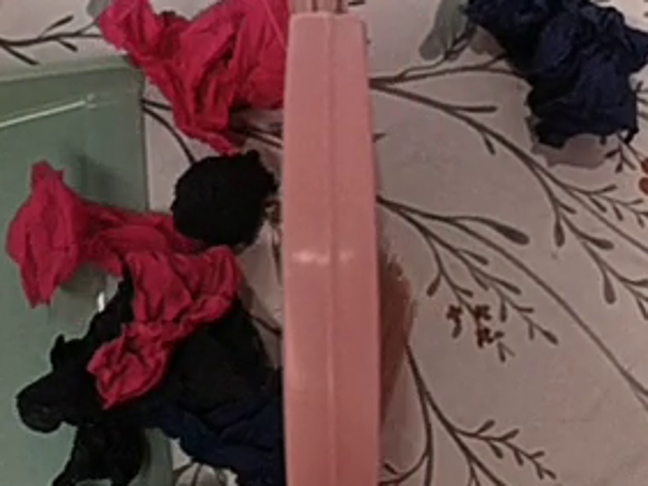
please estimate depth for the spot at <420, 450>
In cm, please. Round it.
17 cm.
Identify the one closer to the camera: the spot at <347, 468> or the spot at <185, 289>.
The spot at <347, 468>.
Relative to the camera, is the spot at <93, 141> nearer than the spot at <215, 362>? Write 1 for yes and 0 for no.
0
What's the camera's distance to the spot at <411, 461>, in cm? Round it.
17 cm.
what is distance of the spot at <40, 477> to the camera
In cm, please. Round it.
18 cm.
